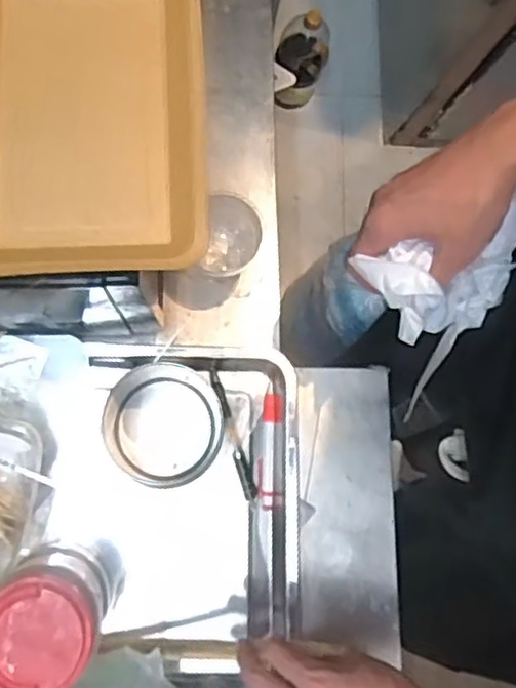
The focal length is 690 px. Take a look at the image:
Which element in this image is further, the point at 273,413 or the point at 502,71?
the point at 502,71

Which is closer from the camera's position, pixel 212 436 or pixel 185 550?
pixel 212 436

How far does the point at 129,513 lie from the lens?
883 mm

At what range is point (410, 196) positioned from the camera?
0.514m

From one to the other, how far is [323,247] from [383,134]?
1.028 ft

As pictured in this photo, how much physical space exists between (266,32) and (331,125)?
821mm

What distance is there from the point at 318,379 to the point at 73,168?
0.375m

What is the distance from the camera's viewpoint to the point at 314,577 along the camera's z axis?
0.724m

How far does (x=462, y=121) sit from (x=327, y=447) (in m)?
0.954

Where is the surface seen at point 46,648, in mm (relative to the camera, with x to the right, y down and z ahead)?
(-163, 233, 535)

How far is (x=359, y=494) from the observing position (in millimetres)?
740

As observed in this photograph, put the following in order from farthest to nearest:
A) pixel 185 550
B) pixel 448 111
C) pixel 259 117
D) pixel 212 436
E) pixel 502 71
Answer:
pixel 448 111, pixel 502 71, pixel 185 550, pixel 259 117, pixel 212 436

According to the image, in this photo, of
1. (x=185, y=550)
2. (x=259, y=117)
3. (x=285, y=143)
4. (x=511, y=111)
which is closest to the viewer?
(x=511, y=111)

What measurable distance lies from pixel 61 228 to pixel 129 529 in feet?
1.682

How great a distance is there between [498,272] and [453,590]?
0.881 feet

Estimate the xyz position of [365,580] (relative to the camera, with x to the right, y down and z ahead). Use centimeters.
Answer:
(10.8, 24.1, 74.0)

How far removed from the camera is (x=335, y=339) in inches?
48.62

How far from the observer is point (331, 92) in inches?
64.76

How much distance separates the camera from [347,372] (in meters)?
0.760

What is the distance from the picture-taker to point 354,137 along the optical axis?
1629mm

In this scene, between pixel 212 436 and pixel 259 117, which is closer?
pixel 212 436

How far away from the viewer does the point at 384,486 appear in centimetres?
74.5

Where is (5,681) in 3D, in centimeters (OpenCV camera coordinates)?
(-19.0, 25.3, 52.4)
